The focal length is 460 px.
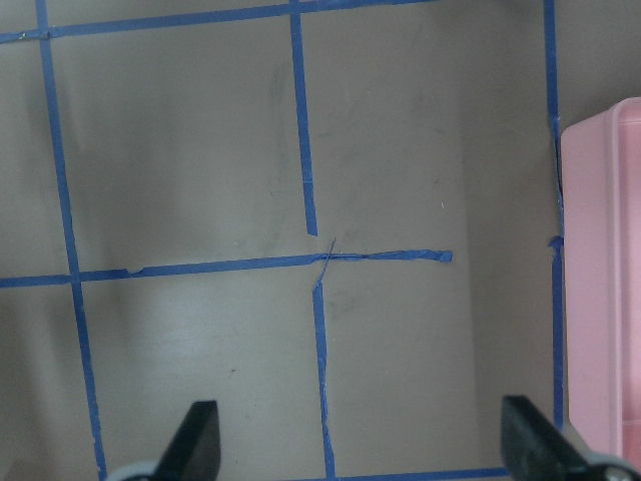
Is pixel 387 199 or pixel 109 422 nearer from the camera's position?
pixel 387 199

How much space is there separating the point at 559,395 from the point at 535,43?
0.35 meters

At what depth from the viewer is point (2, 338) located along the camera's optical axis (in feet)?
1.59

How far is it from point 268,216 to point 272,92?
0.12m

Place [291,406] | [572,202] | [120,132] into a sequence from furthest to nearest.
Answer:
[291,406], [120,132], [572,202]

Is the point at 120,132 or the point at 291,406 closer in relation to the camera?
the point at 120,132

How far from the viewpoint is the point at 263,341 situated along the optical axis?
0.47 m

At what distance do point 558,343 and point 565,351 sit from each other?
0.01 meters

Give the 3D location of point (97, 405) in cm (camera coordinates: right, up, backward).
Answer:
(-24.3, -17.8, -48.9)

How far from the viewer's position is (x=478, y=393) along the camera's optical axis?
47.4 cm

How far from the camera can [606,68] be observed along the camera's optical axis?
17.03 inches

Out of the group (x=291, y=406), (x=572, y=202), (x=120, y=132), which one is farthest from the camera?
(x=291, y=406)

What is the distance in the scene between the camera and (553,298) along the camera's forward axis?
46.0 centimetres

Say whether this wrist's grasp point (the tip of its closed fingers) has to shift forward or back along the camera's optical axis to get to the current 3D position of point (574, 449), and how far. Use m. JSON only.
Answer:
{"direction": "back", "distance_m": 0.046}

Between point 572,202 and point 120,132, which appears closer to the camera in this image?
point 572,202

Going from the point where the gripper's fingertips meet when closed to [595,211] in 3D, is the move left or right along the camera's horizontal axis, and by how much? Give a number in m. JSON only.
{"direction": "right", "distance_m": 0.212}

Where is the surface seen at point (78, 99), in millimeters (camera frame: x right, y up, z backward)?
(-242, 134, -450)

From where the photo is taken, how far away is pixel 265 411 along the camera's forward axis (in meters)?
0.48

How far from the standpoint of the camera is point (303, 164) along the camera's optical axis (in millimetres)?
452

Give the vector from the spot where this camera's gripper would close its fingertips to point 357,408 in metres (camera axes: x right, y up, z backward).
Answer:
(0.021, -0.117, -0.320)

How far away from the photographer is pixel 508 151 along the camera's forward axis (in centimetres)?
44.5

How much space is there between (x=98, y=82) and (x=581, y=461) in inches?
19.08

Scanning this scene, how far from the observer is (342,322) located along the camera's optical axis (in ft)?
1.54

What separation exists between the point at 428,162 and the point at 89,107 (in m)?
0.33

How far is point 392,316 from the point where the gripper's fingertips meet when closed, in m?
0.31

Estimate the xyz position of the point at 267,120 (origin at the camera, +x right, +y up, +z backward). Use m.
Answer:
(-0.057, 0.113, -0.448)

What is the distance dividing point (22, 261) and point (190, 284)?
17.5cm
